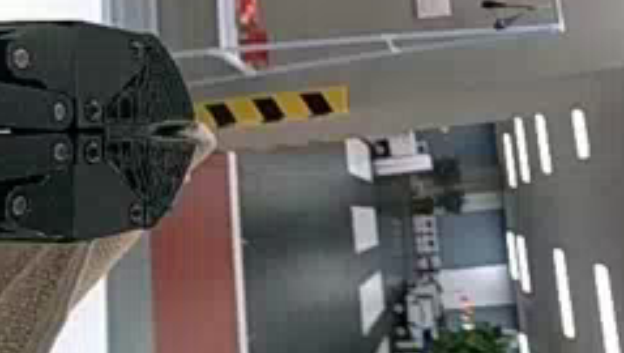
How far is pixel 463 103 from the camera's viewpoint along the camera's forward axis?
2.233m

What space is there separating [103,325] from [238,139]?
2115 mm

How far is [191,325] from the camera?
8.884ft

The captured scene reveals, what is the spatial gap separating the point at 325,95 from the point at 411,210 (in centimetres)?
884.7

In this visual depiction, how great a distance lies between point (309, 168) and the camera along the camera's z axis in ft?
16.381

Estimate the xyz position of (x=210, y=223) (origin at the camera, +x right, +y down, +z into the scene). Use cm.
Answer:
(-49.9, 23.0, 295.5)

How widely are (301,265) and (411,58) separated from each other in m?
2.722

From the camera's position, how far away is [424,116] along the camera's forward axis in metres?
2.415

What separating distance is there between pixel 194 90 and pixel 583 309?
6.515 m

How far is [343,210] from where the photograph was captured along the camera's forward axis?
625.3 centimetres

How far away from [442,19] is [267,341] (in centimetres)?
237.4

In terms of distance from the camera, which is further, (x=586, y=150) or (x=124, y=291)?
(x=586, y=150)

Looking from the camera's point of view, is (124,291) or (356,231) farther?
(356,231)

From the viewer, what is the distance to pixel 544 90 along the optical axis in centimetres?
209.8

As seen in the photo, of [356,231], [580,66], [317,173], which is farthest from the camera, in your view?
[356,231]

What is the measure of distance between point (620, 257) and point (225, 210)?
398.6cm

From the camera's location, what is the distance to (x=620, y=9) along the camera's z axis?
1.856 metres

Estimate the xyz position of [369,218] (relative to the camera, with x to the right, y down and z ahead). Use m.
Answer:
(0.817, 0.570, 7.891)

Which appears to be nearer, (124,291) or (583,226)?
(124,291)

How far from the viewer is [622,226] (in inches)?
195.07

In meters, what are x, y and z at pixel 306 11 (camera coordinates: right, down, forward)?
(-0.017, -0.635, 2.154)

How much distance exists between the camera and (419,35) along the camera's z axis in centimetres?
179.0

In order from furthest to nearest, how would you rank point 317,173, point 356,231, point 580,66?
point 356,231, point 317,173, point 580,66
